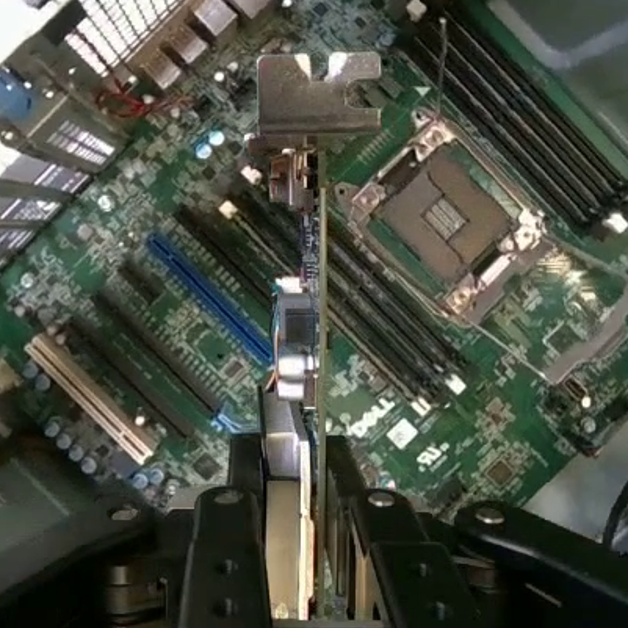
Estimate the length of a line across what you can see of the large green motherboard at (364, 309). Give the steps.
True size ≈ 28.3 cm
Edges: (157, 115), (547, 480)
Apparent size = √((547 - 157)² + (480 - 115)²) = 534 px
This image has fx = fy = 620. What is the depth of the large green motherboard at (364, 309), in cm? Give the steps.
Depth = focal length · true size / apparent size = 620 · 28.3 / 534 = 32.9 cm
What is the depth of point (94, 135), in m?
0.266
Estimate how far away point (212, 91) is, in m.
0.318
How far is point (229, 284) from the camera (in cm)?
32.4
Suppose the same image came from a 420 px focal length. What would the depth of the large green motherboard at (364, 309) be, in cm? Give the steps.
Depth = focal length · true size / apparent size = 420 · 28.3 / 534 = 22.3 cm
